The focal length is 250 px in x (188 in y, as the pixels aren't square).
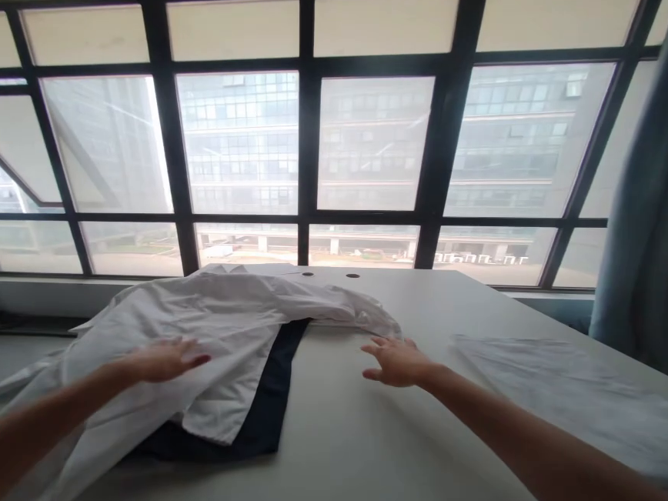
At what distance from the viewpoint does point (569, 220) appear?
1933 millimetres

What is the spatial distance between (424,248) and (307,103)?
53.77 inches

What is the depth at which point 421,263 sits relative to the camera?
1792 mm

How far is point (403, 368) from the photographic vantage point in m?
0.37

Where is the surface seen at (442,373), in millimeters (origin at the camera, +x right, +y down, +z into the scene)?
(138, 212, 347)

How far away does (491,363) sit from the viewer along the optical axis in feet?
1.74

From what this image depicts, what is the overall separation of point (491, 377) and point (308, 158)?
4.834ft

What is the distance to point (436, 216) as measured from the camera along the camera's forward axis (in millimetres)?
1702

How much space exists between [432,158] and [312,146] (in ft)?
2.39

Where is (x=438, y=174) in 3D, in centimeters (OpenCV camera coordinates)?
(61.8, -62.1, 158.9)

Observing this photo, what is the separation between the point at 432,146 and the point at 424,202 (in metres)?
0.43

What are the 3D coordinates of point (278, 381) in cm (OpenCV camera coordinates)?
(-10.0, 30.9, 43.3)

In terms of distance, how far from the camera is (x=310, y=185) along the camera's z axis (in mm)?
1463

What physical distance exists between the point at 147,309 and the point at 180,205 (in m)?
1.29

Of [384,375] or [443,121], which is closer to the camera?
[384,375]

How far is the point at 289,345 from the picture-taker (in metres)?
0.54

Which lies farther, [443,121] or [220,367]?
[443,121]

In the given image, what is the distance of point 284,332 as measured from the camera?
0.57 meters

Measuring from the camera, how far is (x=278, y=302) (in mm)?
656

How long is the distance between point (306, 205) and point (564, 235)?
1.90m
